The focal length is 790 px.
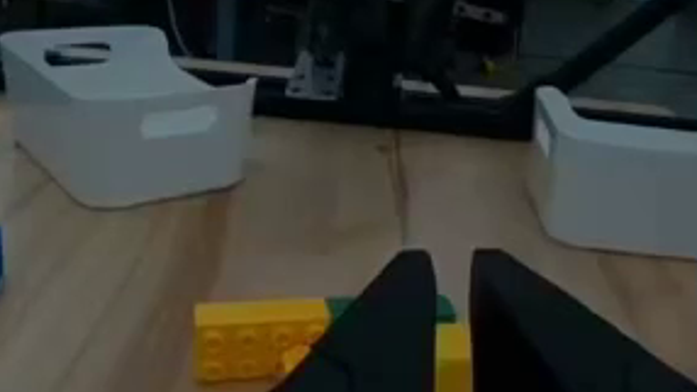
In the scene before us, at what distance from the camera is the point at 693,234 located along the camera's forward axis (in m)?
0.539

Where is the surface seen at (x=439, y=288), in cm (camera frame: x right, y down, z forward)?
(5.6, 5.6, 48.3)

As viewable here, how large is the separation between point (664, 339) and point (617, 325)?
0.088 feet

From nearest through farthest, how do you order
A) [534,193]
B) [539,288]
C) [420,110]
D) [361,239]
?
1. [539,288]
2. [361,239]
3. [534,193]
4. [420,110]

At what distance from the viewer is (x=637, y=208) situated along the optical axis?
533mm

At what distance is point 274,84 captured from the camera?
0.801 meters

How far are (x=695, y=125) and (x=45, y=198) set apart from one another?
60.0 cm

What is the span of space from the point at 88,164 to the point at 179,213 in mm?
67

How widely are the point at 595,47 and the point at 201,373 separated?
0.521 m

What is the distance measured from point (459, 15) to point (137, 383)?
0.346m

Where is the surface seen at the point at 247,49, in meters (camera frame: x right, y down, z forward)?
(-0.410, -0.601, 3.236)

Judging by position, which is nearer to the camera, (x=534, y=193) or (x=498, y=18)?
(x=498, y=18)

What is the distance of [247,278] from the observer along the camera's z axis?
47.4 cm

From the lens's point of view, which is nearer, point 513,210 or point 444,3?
point 444,3

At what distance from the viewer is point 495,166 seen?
2.248 feet

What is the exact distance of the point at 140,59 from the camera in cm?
69.8

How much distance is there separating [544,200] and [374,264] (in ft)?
0.465

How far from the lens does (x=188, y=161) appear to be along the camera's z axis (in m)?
0.558

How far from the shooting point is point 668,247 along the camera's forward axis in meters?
0.544

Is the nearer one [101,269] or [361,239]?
[101,269]

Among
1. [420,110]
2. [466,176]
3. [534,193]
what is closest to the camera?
[534,193]

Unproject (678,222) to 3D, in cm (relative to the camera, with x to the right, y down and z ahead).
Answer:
(22.9, 1.8, 53.6)

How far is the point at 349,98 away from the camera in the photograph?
0.756 meters
